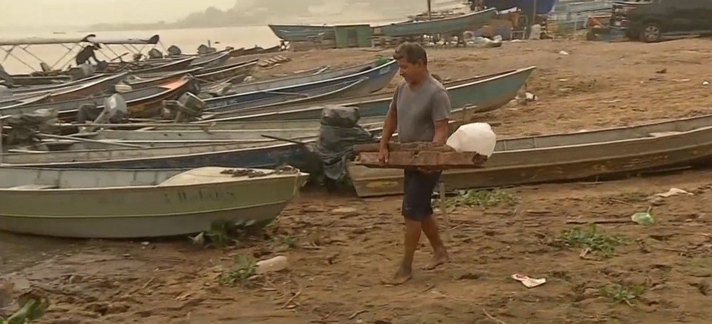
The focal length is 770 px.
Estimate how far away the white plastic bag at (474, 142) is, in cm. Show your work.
Edge pixels: (446, 139), (496, 139)
True span ≈ 30.5 cm
Span in pixels = 496 - 446 = 50 px
Depth = focal length * true span / span in pixels = 770 * 30.5 / 50 = 469.7 cm
